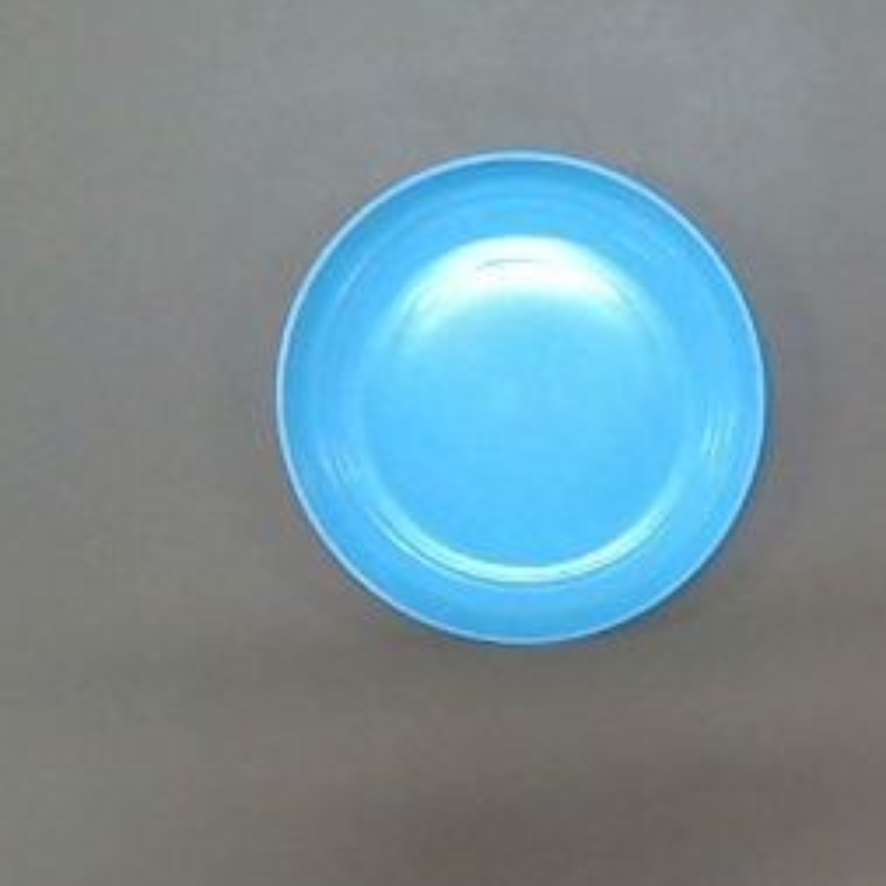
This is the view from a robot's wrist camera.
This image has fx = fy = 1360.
How wide is the blue plate at pixel (523, 400), so I know how far to open the claw (cm)?
=> Around 19.9 cm.
What's the camera depth reading for the blue plate at pixel (523, 400) (cm)?
=> Around 56.6 cm.
